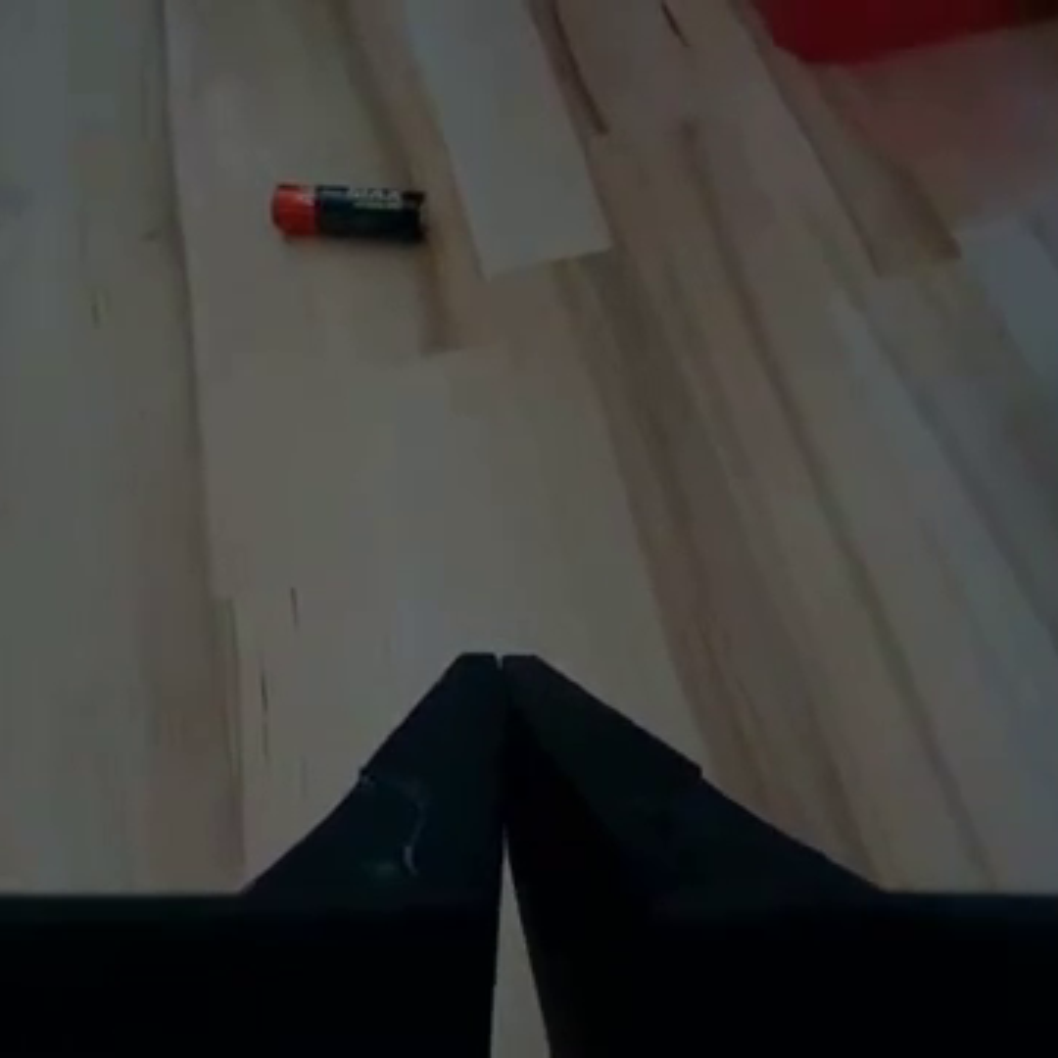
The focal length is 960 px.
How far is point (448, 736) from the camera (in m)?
0.082
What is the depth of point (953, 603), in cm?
23.1
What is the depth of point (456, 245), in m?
0.302
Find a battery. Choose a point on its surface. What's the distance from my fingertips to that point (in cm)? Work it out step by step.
Where the fingertips would meet: at (498, 694), depth ≈ 10.9 cm
Battery: at (333, 210), depth ≈ 30.1 cm
Forward = object depth - fingertip depth = 30.1 - 10.9 = 19.2 cm
Right of the fingertips ≈ -3.3 cm
Down from the fingertips ≈ -12.1 cm
Total distance = sqrt(forward^2 + right^2 + down^2) = sqrt(19.2^2 + (-3.3)^2 + (-12.1)^2) = 22.9 cm
